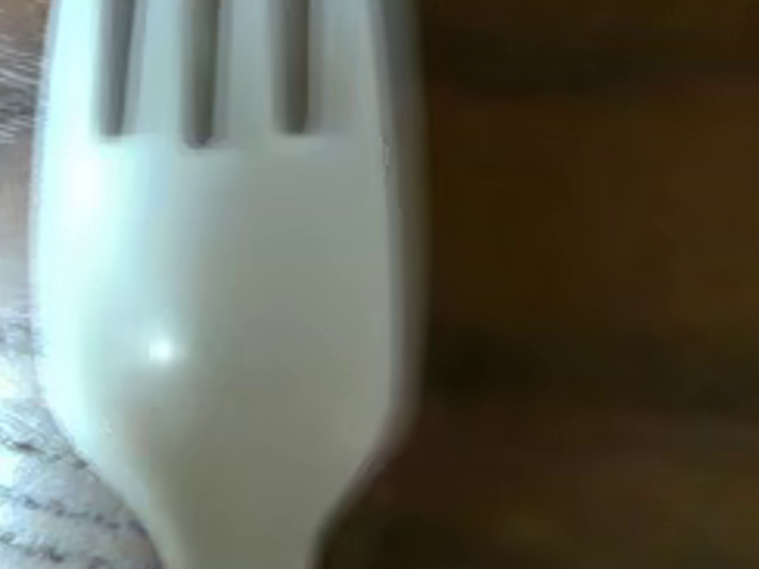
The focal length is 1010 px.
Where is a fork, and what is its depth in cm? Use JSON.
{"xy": [225, 328], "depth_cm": 7.9}
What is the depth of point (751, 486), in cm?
8.6
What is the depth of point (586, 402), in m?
0.084
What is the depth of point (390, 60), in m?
0.074
